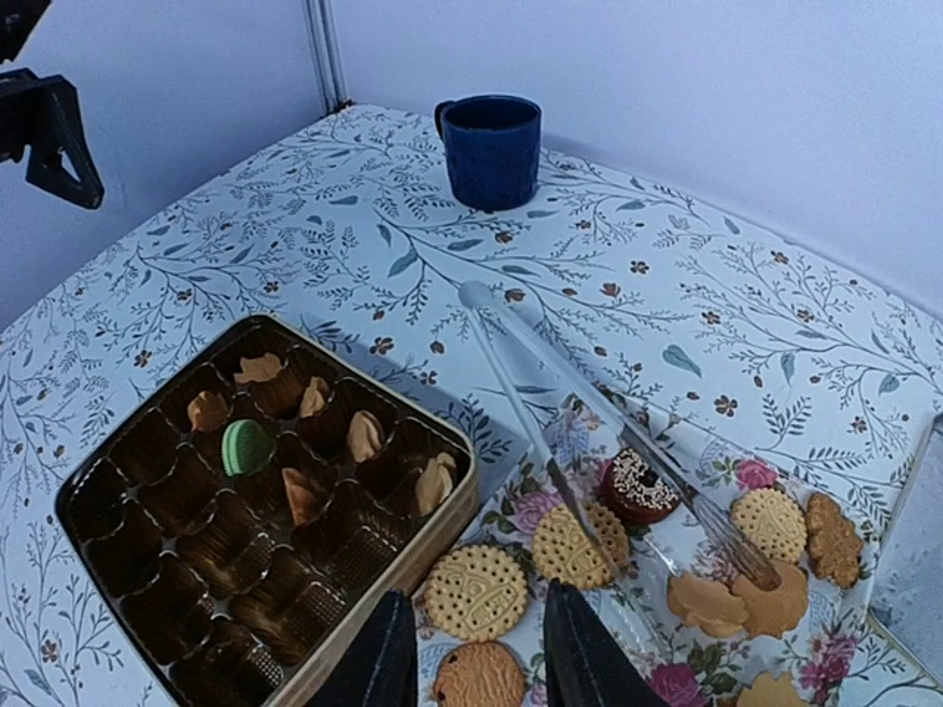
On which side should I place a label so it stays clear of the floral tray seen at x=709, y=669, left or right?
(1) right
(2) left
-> 2
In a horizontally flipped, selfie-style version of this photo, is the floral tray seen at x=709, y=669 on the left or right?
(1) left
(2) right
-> 1
